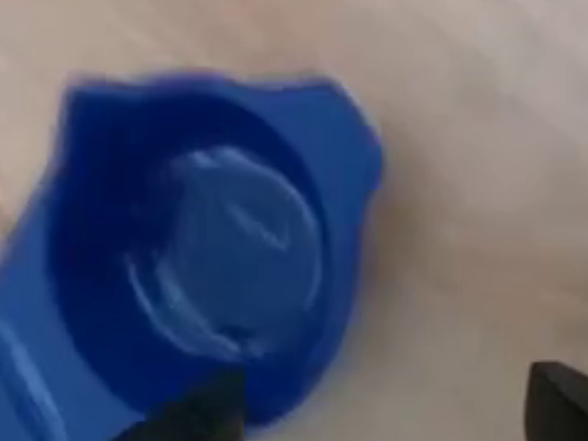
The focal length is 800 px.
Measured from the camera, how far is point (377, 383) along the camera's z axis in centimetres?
12.7

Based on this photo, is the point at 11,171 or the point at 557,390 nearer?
the point at 557,390

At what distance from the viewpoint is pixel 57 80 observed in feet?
0.494

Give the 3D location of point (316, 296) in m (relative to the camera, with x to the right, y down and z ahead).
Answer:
(0.003, 0.012, 0.121)

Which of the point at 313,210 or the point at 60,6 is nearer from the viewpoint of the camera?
the point at 313,210

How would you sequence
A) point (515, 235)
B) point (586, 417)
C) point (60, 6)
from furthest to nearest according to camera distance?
point (60, 6), point (515, 235), point (586, 417)

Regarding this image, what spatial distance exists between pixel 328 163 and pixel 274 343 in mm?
32

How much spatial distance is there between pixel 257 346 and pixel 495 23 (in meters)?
0.061

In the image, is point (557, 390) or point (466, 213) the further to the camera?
point (466, 213)

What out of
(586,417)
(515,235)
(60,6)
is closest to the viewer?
(586,417)

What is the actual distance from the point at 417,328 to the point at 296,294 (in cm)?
2.0

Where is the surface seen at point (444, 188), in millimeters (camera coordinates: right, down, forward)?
(23, -5, 122)

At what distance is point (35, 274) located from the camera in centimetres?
12.7

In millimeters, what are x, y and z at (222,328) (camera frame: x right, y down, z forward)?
(-12, 18, 129)

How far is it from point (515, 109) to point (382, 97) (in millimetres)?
20

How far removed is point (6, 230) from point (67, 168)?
0.130 feet

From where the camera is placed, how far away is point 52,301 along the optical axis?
0.413 ft

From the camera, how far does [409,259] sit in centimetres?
12.4

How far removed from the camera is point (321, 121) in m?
0.110

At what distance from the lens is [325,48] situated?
0.128 metres

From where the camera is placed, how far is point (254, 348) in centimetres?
12.7

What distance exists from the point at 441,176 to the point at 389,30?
0.024 metres

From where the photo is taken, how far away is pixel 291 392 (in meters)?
0.123
